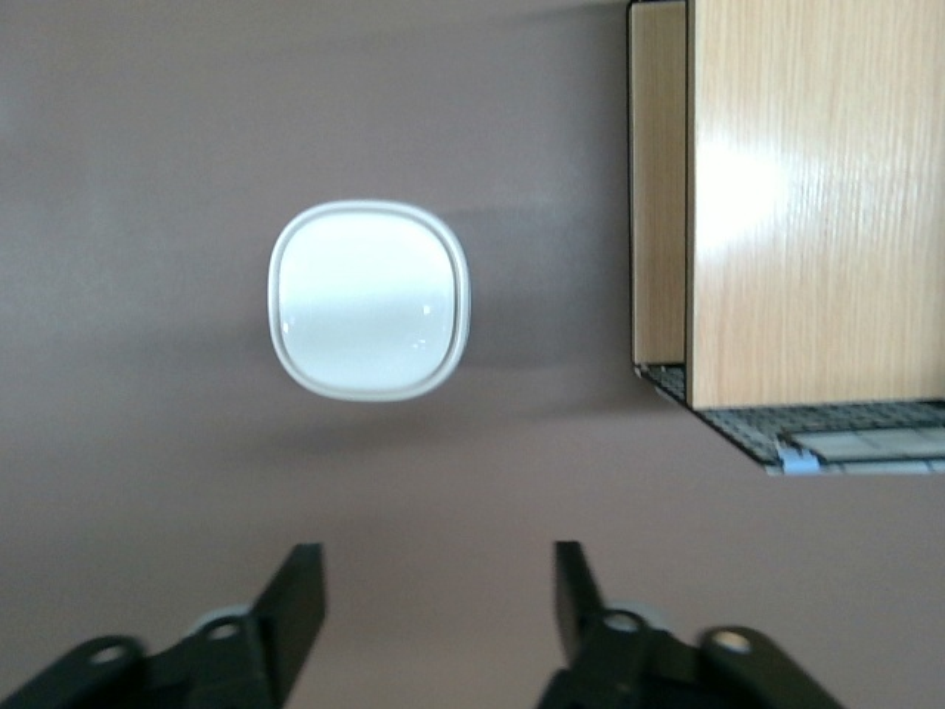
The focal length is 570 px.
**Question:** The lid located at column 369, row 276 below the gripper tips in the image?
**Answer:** No

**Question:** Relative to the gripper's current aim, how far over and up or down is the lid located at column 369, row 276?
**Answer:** 6.2 centimeters to the left / 7.6 centimeters up

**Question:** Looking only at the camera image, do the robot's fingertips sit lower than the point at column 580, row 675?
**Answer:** No

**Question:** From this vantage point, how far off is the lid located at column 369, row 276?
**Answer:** About 36.9 centimeters

